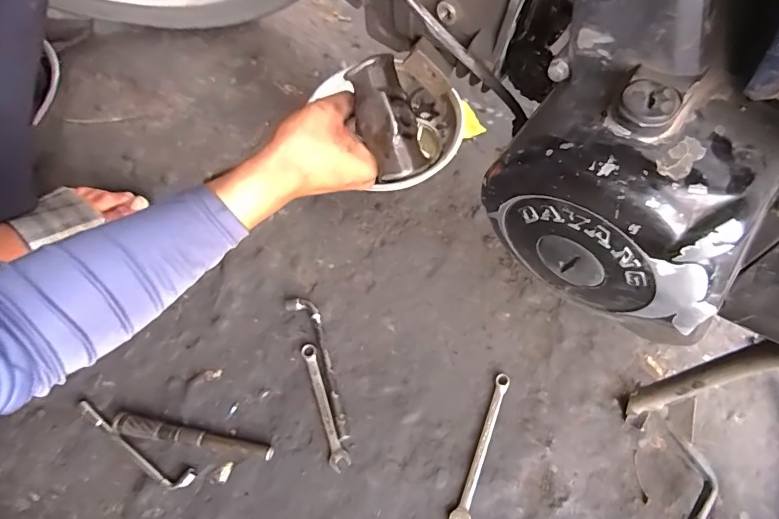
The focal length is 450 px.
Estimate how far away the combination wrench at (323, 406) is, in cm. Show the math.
Opposite edges: (310, 342), (342, 469)
Physical span parallel to the image plane ≈ 14.1 cm
Span in pixels = √((342 − 310)² + (469 − 342)²) = 131 px
Depth = focal length × physical span / span in pixels = 450 × 14.1 / 131 = 48.4 cm
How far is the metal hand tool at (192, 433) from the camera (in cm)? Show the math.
Opposite edges: (111, 420), (272, 456)
Physical span parallel to the image plane ≈ 17.2 cm
Span in pixels = √((272 − 111)² + (456 − 420)²) = 165 px
Depth = focal length × physical span / span in pixels = 450 × 17.2 / 165 = 46.9 cm
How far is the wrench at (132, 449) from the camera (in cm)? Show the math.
Opposite edges: (77, 404), (194, 479)
Physical span parallel to the image plane ≈ 14.5 cm
Span in pixels = √((194 − 77)² + (479 − 404)²) = 139 px
Depth = focal length × physical span / span in pixels = 450 × 14.5 / 139 = 46.9 cm
